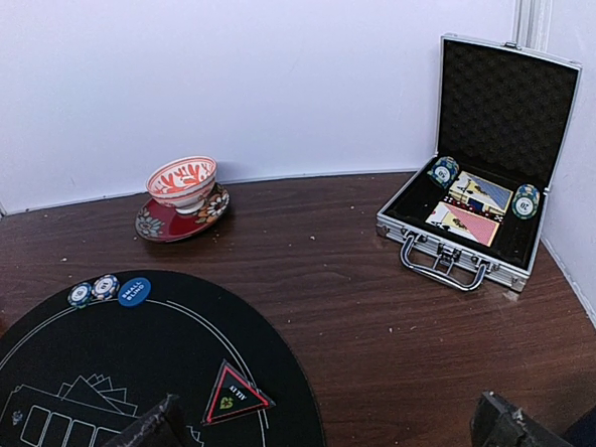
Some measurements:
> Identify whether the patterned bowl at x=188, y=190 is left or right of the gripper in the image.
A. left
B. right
A.
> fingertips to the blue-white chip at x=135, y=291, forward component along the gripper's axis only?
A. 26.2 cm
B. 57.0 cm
A.
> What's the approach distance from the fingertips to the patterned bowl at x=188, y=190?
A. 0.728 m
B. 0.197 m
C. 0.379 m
C.
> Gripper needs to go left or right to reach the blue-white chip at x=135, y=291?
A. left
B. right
A.
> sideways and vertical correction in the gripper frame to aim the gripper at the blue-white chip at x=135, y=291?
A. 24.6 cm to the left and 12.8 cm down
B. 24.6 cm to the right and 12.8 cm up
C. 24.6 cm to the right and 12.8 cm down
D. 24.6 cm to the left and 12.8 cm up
A.
